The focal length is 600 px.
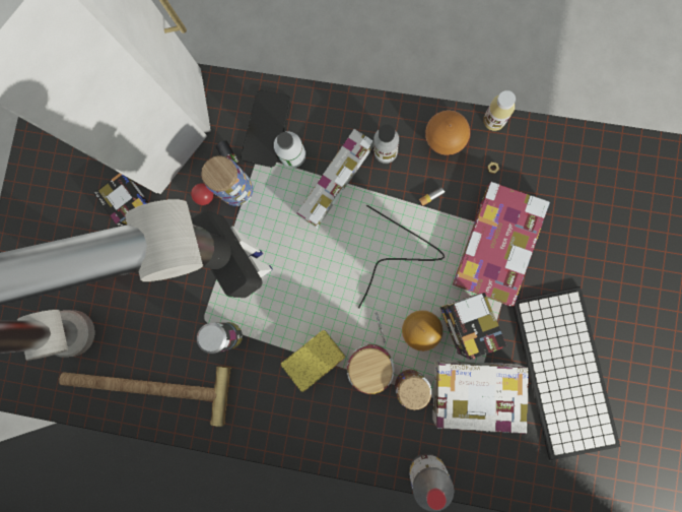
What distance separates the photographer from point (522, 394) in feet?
3.471

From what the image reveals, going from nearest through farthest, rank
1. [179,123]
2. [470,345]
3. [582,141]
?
[470,345], [179,123], [582,141]

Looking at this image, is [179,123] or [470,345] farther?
[179,123]

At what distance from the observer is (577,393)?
3.680 ft

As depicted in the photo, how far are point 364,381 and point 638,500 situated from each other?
55.7cm

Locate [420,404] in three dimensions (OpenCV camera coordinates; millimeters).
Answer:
(136, 254, 1034)

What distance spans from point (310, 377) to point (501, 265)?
0.415 metres

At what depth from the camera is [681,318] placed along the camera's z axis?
1.140 m

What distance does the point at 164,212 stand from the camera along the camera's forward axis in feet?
2.161

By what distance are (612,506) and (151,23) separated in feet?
3.805

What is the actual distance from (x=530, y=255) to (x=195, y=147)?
690 millimetres

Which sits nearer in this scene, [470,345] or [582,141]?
[470,345]

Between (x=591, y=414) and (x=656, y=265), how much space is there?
1.015ft

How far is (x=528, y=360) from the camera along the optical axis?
3.726ft

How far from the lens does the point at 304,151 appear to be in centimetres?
120.3

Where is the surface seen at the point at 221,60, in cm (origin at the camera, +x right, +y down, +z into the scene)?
(-38.7, -63.4, 195.9)

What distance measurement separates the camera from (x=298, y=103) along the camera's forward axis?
4.024ft

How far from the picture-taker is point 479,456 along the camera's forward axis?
1.137 meters

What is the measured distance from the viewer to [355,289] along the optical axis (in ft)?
3.875

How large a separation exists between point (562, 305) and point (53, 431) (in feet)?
4.256

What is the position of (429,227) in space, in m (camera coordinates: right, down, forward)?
(0.174, -0.057, 1.184)

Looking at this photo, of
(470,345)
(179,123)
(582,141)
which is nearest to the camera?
(470,345)

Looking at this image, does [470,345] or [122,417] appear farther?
[122,417]
